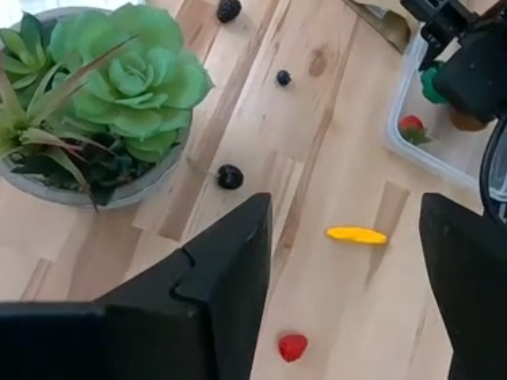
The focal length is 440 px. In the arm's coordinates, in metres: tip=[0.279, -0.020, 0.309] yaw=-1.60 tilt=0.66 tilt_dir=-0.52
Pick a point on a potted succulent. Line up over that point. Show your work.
Potted succulent: at (82, 95)
Spot straight below the gripper: (205, 233)
Offset right in the image ≈ -0.091 m
Offset up in the image ≈ 0.073 m
Image right, in the arm's axes = (cos(yaw), sin(yaw)) = (cos(-1.60), sin(-1.60)) = (-0.029, -1.000)
Image up, in the arm's axes = (-sin(yaw), cos(yaw)) = (1.000, -0.029)
Move = offset right × image right + offset up × image up = -0.091 × (-0.029, -1.000) + 0.073 × (1.000, -0.029) = (0.076, 0.089) m
Goal = tip + move = (0.279, -0.020) + (0.076, 0.089) = (0.355, 0.069) m
Distance to move = √(0.076² + 0.089²) = 0.117 m
Lined up before the move (within 0.02 m)? 0.117 ≥ 0.02, so no
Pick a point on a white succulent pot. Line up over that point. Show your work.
White succulent pot: at (132, 192)
Spot straight below the gripper: (205, 233)
Offset right in the image ≈ -0.062 m
Offset up in the image ≈ 0.024 m
Image right, in the arm's axes = (cos(yaw), sin(yaw)) = (cos(-1.60), sin(-1.60)) = (-0.029, -1.000)
Image up, in the arm's axes = (-sin(yaw), cos(yaw)) = (1.000, -0.029)
Move = offset right × image right + offset up × image up = -0.062 × (-0.029, -1.000) + 0.024 × (1.000, -0.029) = (0.026, 0.061) m
Goal = tip + move = (0.279, -0.020) + (0.026, 0.061) = (0.305, 0.041) m
Distance to move = √(0.026² + 0.061²) = 0.066 m
Lined up before the move (within 0.02 m)? 0.066 ≥ 0.02, so no
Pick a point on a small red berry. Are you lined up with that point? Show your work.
Small red berry: at (292, 344)
Spot straight below the gripper: (205, 233)
Offset right in the image ≈ 0.082 m
Offset up in the image ≈ -0.101 m
Image right, in the arm's axes = (cos(yaw), sin(yaw)) = (cos(-1.60), sin(-1.60)) = (-0.029, -1.000)
Image up, in the arm's axes = (-sin(yaw), cos(yaw)) = (1.000, -0.029)
Move = offset right × image right + offset up × image up = 0.082 × (-0.029, -1.000) + (-0.101) × (1.000, -0.029) = (-0.103, -0.079) m
Goal = tip + move = (0.279, -0.020) + (-0.103, -0.079) = (0.176, -0.099) m
Distance to move = √((-0.103)² + (-0.079)²) = 0.130 m
Lined up (within 0.02 m)? 0.130 ≥ 0.02, so no
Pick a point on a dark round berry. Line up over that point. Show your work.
Dark round berry: at (228, 8)
Spot straight below the gripper: (205, 233)
Offset right in the image ≈ 0.008 m
Offset up in the image ≈ 0.219 m
Image right, in the arm's axes = (cos(yaw), sin(yaw)) = (cos(-1.60), sin(-1.60)) = (-0.029, -1.000)
Image up, in the arm's axes = (-sin(yaw), cos(yaw)) = (1.000, -0.029)
Move = offset right × image right + offset up × image up = 0.008 × (-0.029, -1.000) + 0.219 × (1.000, -0.029) = (0.219, -0.014) m
Goal = tip + move = (0.279, -0.020) + (0.219, -0.014) = (0.498, -0.034) m
Distance to move = √(0.219² + (-0.014)²) = 0.219 m
Lined up before the move (within 0.02 m)? 0.219 ≥ 0.02, so no
